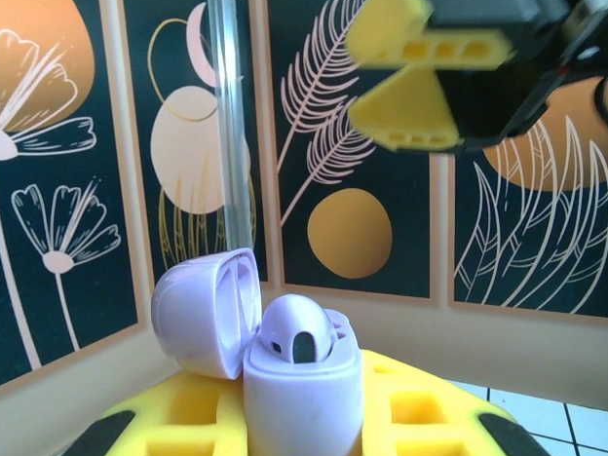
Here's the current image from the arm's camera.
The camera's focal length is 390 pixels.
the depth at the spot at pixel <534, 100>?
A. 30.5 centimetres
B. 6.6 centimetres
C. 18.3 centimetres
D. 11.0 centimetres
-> C.
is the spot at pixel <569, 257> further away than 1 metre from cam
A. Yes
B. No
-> B.
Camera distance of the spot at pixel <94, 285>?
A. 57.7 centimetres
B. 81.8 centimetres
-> A.
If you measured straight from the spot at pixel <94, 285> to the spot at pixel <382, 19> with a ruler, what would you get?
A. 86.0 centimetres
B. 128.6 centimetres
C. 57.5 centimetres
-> C.
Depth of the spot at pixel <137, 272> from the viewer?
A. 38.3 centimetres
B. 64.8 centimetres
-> B.
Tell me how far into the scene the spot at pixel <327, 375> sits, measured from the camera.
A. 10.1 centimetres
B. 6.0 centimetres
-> B.
